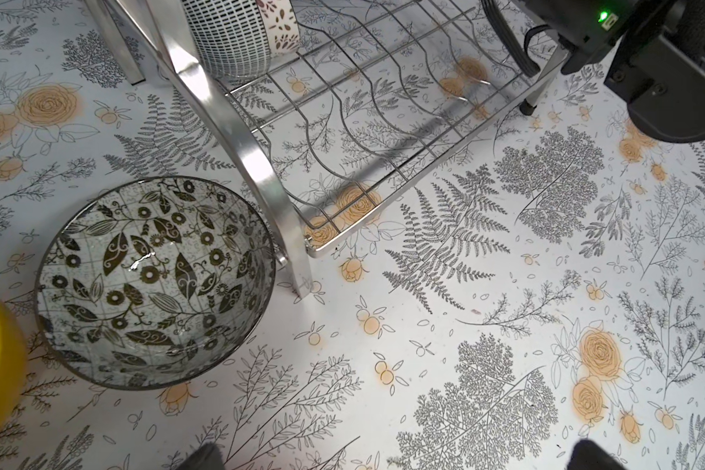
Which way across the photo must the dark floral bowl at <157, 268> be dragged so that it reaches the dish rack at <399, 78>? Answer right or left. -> right
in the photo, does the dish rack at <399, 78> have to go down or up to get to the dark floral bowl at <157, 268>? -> down
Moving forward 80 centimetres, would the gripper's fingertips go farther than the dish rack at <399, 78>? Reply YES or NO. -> YES
